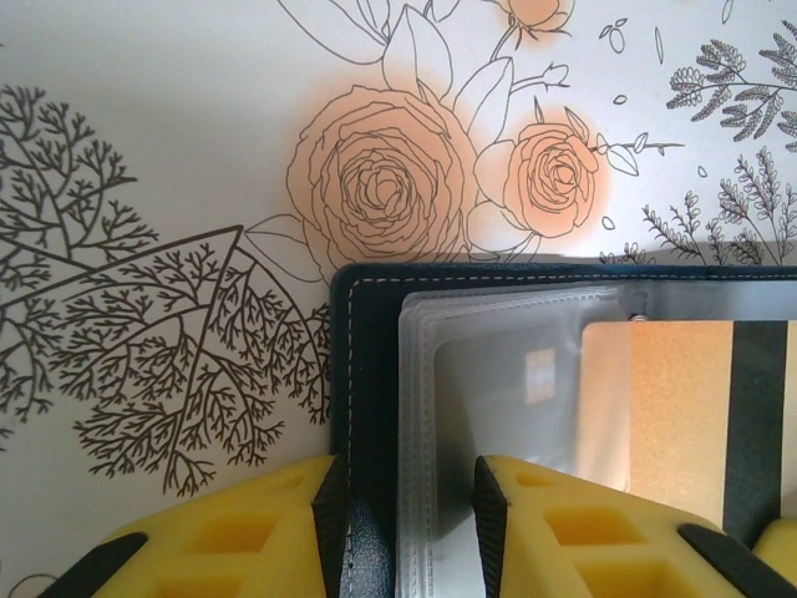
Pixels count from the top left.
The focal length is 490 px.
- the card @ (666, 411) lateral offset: right 69 millimetres
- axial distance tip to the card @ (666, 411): 34 millimetres
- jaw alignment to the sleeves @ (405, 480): left 1 millimetre, down 2 millimetres
